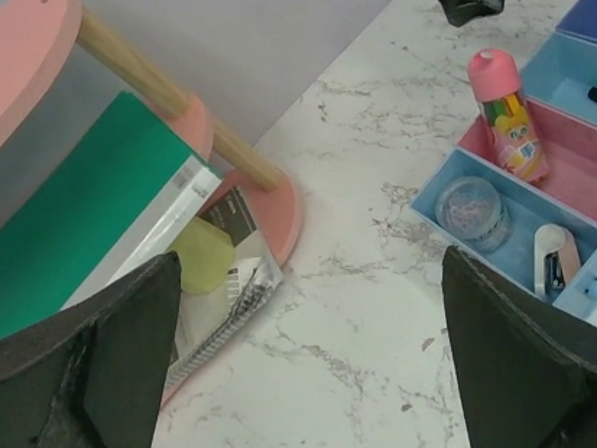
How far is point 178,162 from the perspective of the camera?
53.5 centimetres

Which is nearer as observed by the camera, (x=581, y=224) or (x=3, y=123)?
(x=3, y=123)

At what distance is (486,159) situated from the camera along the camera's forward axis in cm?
55.9

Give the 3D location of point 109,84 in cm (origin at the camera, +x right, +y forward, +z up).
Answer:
(-22.1, 66.0, 16.3)

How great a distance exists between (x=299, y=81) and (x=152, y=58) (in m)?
0.212

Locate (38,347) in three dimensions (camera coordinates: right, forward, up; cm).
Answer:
(-3.9, 8.6, -1.8)

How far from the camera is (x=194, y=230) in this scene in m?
0.634

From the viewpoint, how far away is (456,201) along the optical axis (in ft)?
1.745

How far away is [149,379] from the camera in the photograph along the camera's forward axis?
123 millimetres

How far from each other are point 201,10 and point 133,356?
0.616 m

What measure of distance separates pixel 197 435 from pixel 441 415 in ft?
0.932

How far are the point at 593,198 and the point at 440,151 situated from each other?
6.82 inches

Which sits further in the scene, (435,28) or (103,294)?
(435,28)

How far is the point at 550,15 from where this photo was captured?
621 millimetres

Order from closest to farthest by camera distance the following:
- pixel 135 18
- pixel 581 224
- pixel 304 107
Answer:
pixel 581 224 < pixel 135 18 < pixel 304 107

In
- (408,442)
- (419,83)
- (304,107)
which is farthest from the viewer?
(304,107)

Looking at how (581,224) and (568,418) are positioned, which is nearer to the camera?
(568,418)

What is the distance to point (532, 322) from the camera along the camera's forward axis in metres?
0.093

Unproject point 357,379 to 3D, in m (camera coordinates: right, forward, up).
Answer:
(0.059, 0.570, -0.153)

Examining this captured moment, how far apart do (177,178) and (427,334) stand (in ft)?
0.915

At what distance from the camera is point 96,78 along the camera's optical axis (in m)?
0.649

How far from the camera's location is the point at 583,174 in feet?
1.724

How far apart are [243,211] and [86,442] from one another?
61.3 cm
